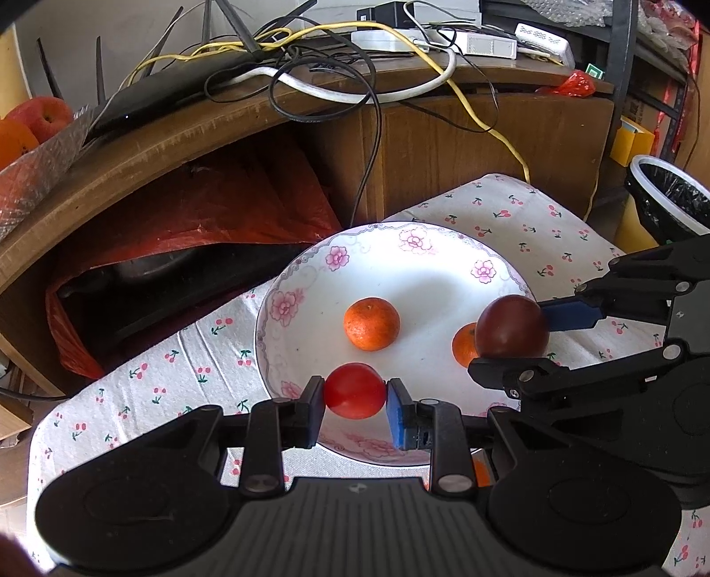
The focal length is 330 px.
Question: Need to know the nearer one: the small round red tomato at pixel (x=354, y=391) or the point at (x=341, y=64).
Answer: small round red tomato at pixel (x=354, y=391)

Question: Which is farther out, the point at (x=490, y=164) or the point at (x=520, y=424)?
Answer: point at (x=490, y=164)

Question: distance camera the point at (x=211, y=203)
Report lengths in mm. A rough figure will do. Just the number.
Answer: 283

